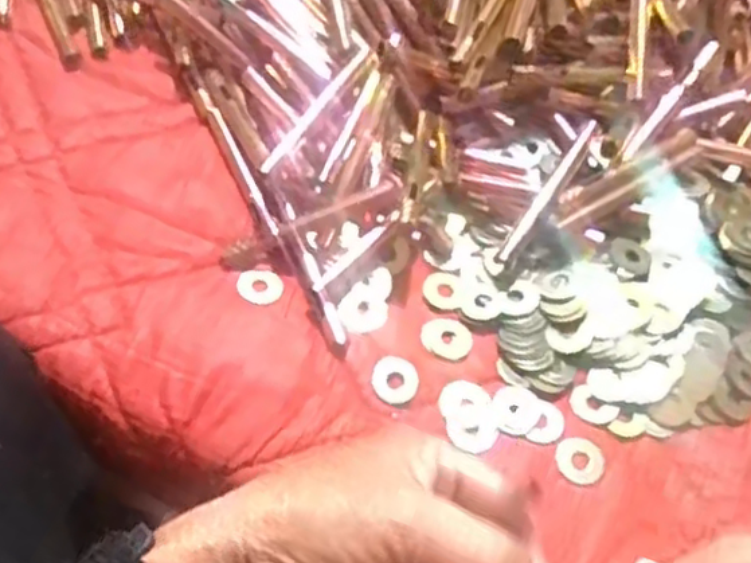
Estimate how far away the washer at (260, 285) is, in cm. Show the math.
Endpoints: (235, 287), (284, 287)
Physical size ~ 2.4 cm
Size in the image = 284 - 235 = 49 px
Focal length ~ 860 px
Depth = focal length * physical size / size in the image = 860 * 2.4 / 49 = 42.1 cm
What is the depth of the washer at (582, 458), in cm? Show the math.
Endpoints: (554, 460), (605, 460)
Physical size ~ 2.3 cm
Size in the image = 605 - 554 = 51 px
Depth = focal length * physical size / size in the image = 860 * 2.3 / 51 = 38.8 cm
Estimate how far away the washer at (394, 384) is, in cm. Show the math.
Endpoints: (395, 356), (395, 406)
Physical size ~ 2.3 cm
Size in the image = 406 - 356 = 50 px
Depth = focal length * physical size / size in the image = 860 * 2.3 / 50 = 39.6 cm
